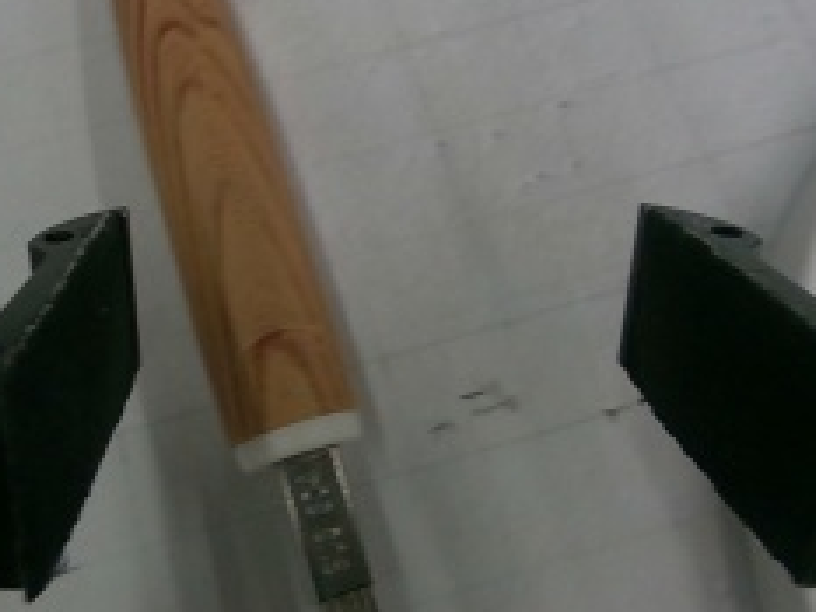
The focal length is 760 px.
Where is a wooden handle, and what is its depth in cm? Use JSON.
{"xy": [267, 337], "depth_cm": 11.4}
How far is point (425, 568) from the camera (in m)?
0.124
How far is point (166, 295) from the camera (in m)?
0.140
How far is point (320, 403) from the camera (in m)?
0.112
